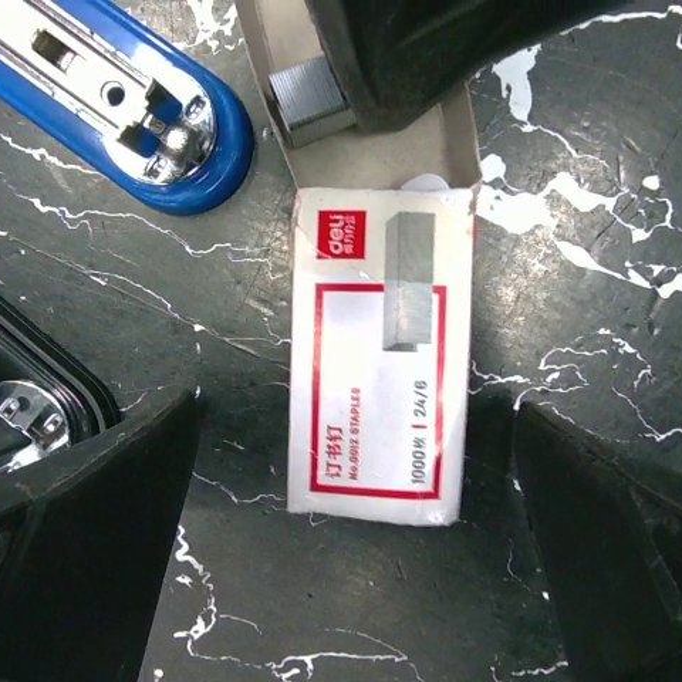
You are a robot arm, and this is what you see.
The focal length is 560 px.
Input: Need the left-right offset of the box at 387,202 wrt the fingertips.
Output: Right by 0.7 cm.
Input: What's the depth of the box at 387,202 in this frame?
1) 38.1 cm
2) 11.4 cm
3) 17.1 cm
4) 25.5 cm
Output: 2)
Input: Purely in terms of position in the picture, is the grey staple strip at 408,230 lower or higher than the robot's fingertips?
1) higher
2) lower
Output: 1)
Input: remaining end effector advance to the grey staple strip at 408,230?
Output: 0.8 cm.
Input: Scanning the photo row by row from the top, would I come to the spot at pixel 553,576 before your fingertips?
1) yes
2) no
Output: 2)
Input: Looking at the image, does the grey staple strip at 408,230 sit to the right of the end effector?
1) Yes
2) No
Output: 1)
